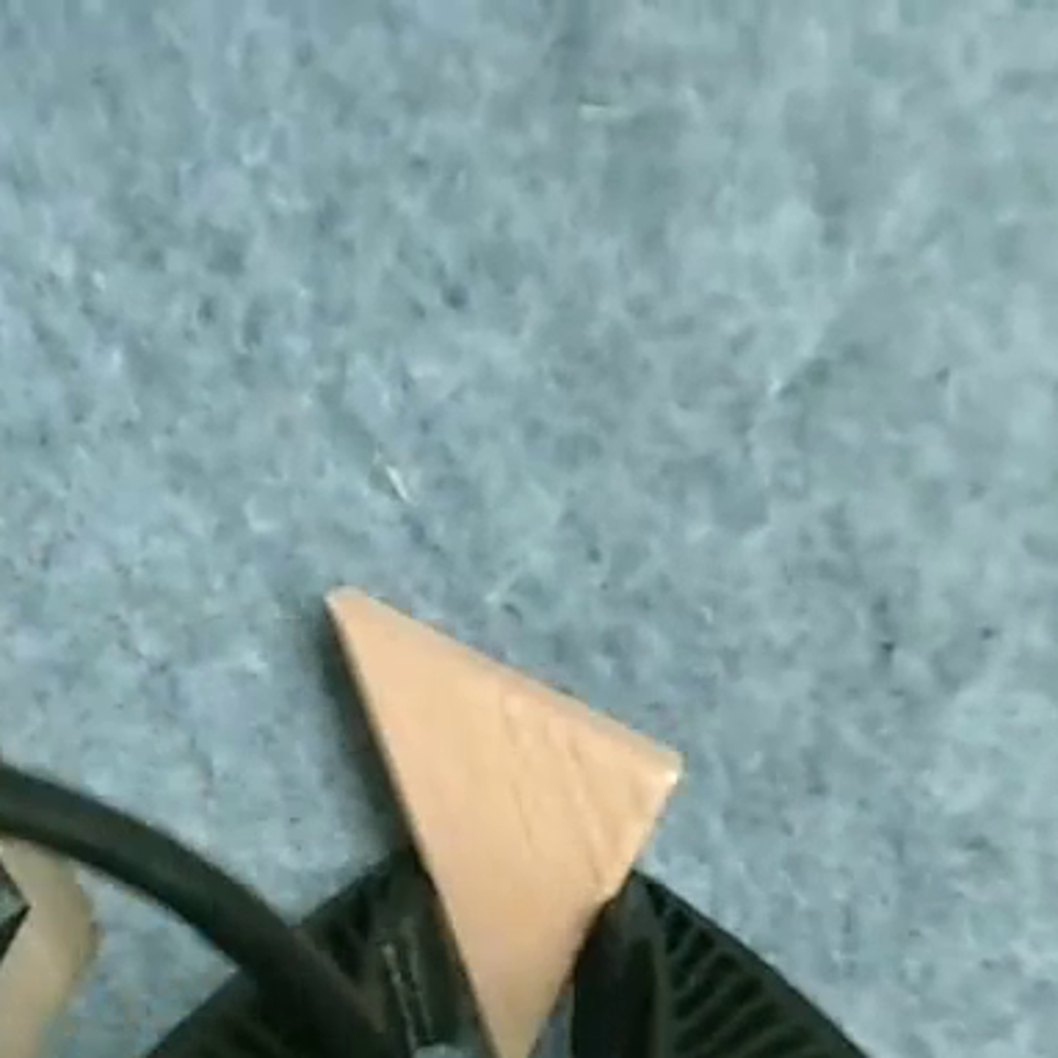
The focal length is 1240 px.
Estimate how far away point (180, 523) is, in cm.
11.8
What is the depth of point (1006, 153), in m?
0.108
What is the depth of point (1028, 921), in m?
0.122
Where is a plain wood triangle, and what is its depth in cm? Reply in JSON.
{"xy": [531, 799], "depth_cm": 11.2}
